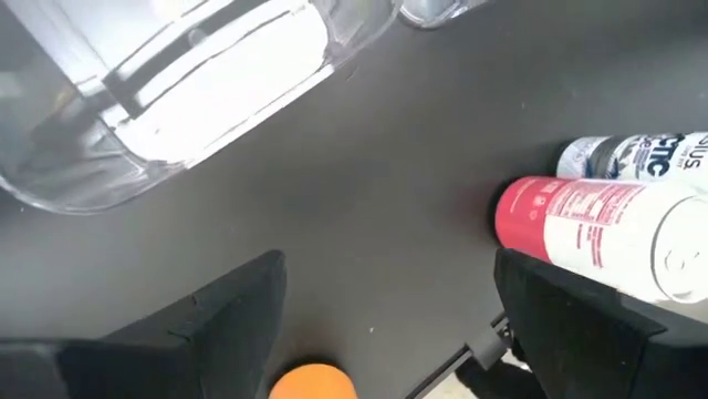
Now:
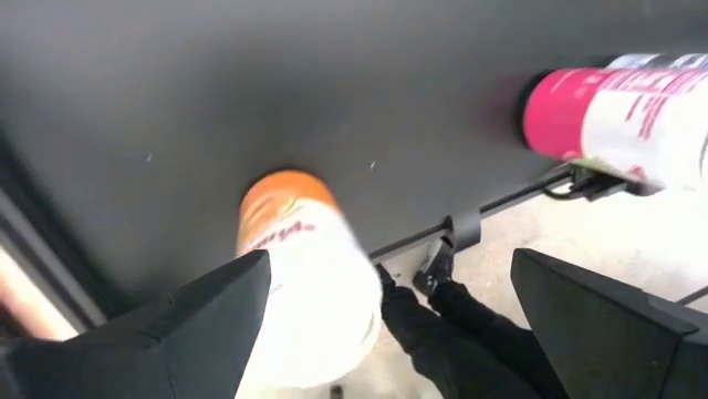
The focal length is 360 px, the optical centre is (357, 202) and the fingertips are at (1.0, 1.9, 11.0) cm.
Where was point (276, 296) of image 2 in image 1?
out of view
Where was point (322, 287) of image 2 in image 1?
out of view
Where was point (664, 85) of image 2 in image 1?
[597, 213]
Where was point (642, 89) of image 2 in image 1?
[580, 216]
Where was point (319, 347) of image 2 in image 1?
out of view
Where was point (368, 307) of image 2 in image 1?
out of view
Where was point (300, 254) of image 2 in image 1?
out of view
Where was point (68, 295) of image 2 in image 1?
out of view
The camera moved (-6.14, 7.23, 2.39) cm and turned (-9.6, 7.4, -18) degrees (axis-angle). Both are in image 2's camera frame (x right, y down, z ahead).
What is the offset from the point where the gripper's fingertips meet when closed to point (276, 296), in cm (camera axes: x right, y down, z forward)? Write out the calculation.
In image 1: out of view, so can't triangulate
Depth by eye ≈ 16.3 cm
Right of the camera = (x - centre x) * depth / focal length = (276 - 357) * 16.3 / 360 = -3.7 cm
Down from the camera = (y - centre y) * depth / focal length = (296 - 202) * 16.3 / 360 = 4.3 cm
From the fingertips = (right, down, depth) - fingertips = (-3.7, 4.3, 16.3) - (1.0, 1.9, 11.0) = (-4.7, 2.4, 5.3) cm
Between the fingers? no
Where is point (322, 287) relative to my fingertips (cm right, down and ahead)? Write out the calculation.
In image 1: out of view, so can't triangulate
Depth by eye ≈ 16.9 cm
Right of the camera = (x - centre x) * depth / focal length = (322 - 357) * 16.9 / 360 = -1.6 cm
Down from the camera = (y - centre y) * depth / focal length = (287 - 202) * 16.9 / 360 = 4.0 cm
From the fingertips = (right, down, depth) - fingertips = (-1.6, 4.0, 16.9) - (1.0, 1.9, 11.0) = (-2.6, 2.1, 5.9) cm
Between the fingers? no
